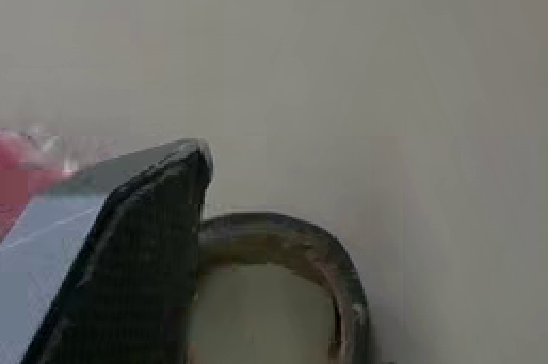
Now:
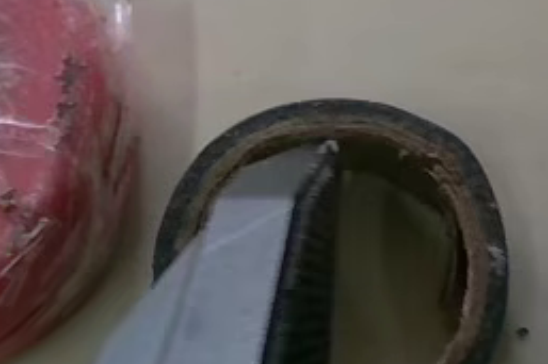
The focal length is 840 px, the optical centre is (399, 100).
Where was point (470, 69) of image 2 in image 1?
[340, 176]
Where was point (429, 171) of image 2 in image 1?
[306, 254]
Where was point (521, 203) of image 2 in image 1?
[384, 272]
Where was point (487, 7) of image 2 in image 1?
[349, 127]
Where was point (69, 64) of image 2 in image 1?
hidden
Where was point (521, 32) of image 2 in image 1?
[376, 143]
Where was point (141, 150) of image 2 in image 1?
hidden
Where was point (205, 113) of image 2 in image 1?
hidden
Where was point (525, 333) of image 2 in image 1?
out of view
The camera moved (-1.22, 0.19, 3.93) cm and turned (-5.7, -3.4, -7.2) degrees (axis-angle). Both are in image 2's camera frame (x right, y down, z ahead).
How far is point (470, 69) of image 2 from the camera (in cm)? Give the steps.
Match in image 1: (340, 176)
Lens distortion: small
Corrected for the turn = (340, 176) rotated by (5.7, 3.4, 7.2) degrees = (386, 88)
Parallax in x = 386 - 470 = -84 px
Pixels from centre = 386 - 399 = -13 px
Depth = (focal length × move right - pixels from centre × move ahead) / parallax = (840 × (-1.22) - (-13) × 3.93) / (-84) = (-1024.8 - (-51.09)) / (-84) = -973.71 / (-84) = 11.6 cm
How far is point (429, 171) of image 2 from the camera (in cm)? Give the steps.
Match in image 1: (306, 254)
Lens distortion: small
Corrected for the turn = (306, 254) rotated by (5.7, 3.4, 7.2) degrees = (344, 159)
Parallax in x = 344 - 429 = -85 px
Pixels from centre = 344 - 399 = -55 px
Depth = (focal length × move right - pixels from centre × move ahead) / parallax = (840 × (-1.22) - (-55) × 3.93) / (-85) = (-1024.8 - (-216.15)) / (-85) = -808.65 / (-85) = 9.5 cm
